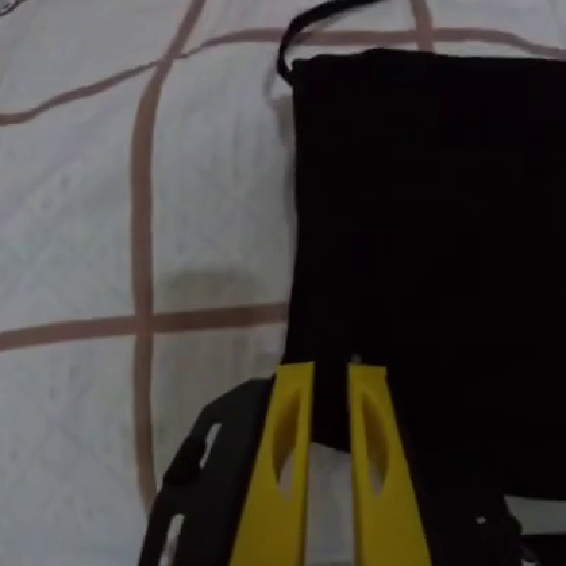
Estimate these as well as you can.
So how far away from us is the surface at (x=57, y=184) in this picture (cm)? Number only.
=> 27.1
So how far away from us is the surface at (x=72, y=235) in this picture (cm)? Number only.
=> 26.6
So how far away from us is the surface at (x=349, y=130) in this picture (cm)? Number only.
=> 23.4
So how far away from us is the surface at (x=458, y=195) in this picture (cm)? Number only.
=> 22.1
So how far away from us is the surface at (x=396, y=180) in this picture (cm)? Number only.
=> 22.7
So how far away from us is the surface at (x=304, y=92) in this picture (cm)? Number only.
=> 24.4
